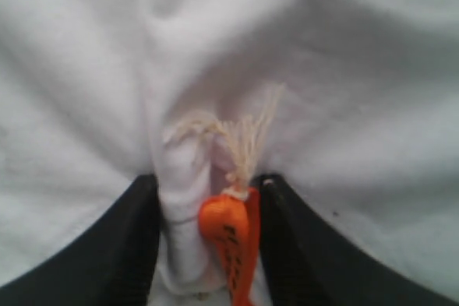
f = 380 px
Quick one: is the white t-shirt at (62, 72) leftward of the tool tip?
Yes.
how far sideways is the small orange tag at (228, 239) from the tool tip
0.4 centimeters right.
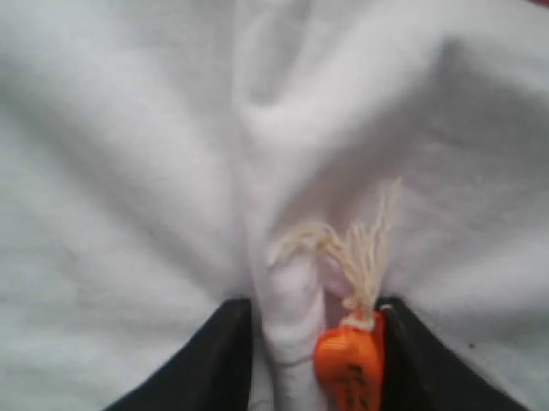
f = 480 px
how far sideways is the orange neck tag at (349, 376) from the tool tip
0.6 centimeters right.
